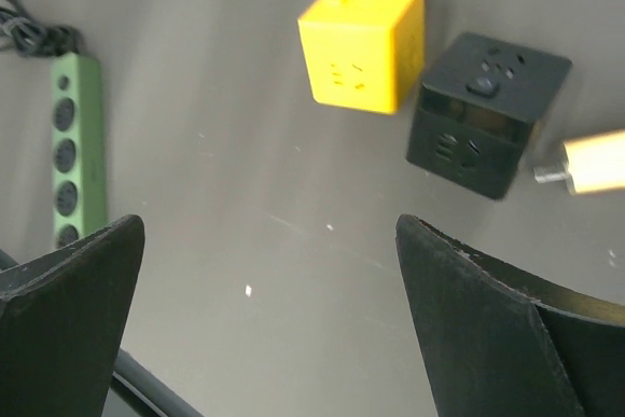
(1) In a coordinate system for this image where y increases upward, would the yellow cube socket at pixel column 362, row 30 get a higher y value than the black cube socket at pixel column 487, row 93?
Solution: Yes.
(2) If this photo were flipped horizontally, would the black cube socket at pixel column 487, row 93 appear on the right or left side of the gripper?
Solution: Left.
(3) When listing objects in order starting from the image's right edge, does the yellow cube socket at pixel column 362, row 30 come after or before the gripper?
Solution: Before.
(4) Trimming the image upward from its lower edge, which of the black cube socket at pixel column 487, row 93 or the yellow cube socket at pixel column 362, row 30 is the last to be trimmed off?
Solution: The yellow cube socket.
(5) Sweeping the gripper from the image's right edge toward its left edge, which object does it meet first, the yellow cube socket at pixel column 362, row 30 or the black cube socket at pixel column 487, row 93?
Solution: The black cube socket.
